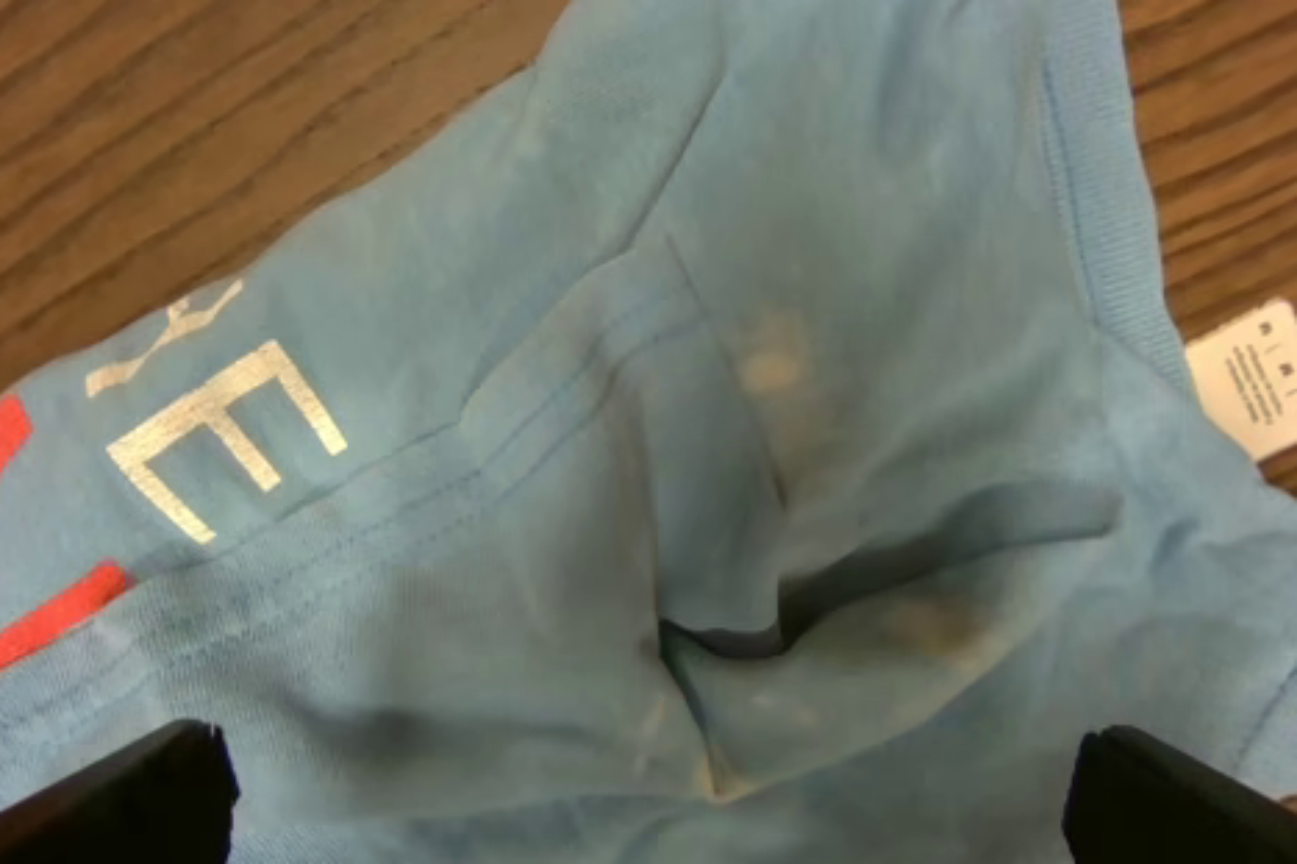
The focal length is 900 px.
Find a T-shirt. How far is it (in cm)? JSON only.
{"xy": [667, 498], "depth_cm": 15.6}
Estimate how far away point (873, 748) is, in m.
0.169
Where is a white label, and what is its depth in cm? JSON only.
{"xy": [1253, 359], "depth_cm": 17.0}
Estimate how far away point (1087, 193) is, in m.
0.164
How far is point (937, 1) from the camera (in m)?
0.148
